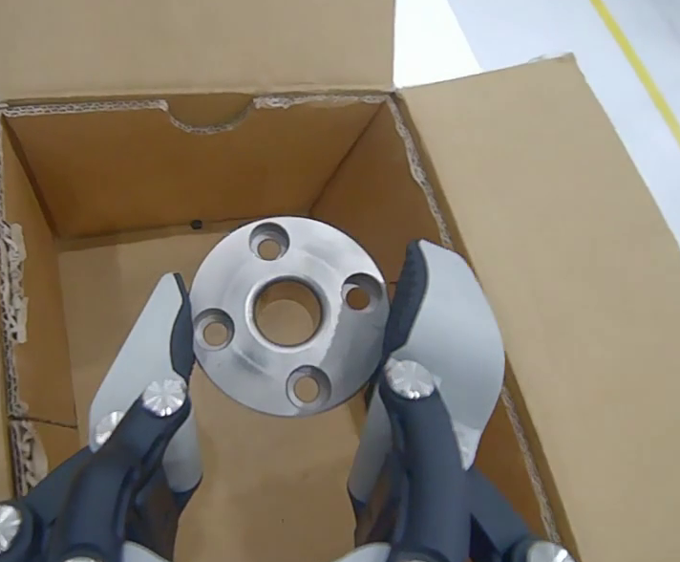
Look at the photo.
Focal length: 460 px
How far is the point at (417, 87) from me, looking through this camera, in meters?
About 0.293 meters
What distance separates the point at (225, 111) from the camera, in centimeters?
About 26.2 centimeters
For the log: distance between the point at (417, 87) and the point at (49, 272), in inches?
About 10.3 inches
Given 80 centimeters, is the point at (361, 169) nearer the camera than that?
Yep
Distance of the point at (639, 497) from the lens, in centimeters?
About 24.2 centimeters
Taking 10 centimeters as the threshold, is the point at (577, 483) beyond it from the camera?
Yep
